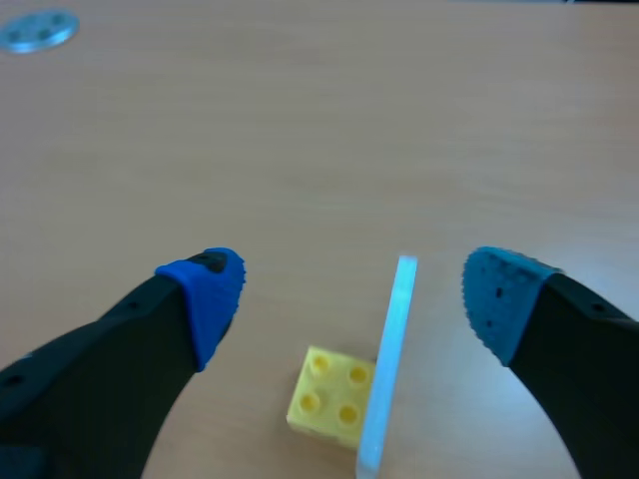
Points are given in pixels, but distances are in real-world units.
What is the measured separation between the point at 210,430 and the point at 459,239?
15.6 cm

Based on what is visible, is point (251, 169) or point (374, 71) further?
point (374, 71)

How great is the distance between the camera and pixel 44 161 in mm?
270

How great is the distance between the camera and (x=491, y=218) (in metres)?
0.222

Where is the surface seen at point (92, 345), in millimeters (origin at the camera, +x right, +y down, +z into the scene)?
(-41, 17, 69)

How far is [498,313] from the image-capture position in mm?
104

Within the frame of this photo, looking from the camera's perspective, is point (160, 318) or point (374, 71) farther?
point (374, 71)

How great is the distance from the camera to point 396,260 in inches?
8.22

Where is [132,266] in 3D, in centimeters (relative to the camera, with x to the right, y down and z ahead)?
(-10.6, 1.1, 21.8)

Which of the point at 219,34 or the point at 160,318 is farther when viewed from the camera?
the point at 219,34

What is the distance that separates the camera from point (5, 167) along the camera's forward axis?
0.269m

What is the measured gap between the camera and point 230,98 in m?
0.299

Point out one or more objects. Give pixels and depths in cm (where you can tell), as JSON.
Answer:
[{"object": "small yellow studded plastic brick", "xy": [324, 394], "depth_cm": 15.5}, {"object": "thin white card", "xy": [384, 370]}]

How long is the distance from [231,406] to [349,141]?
0.179 meters

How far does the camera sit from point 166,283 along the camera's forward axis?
0.094 m

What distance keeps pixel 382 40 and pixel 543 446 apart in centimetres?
31.5

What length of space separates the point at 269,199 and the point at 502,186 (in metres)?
0.141

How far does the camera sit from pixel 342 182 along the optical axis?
0.243 meters
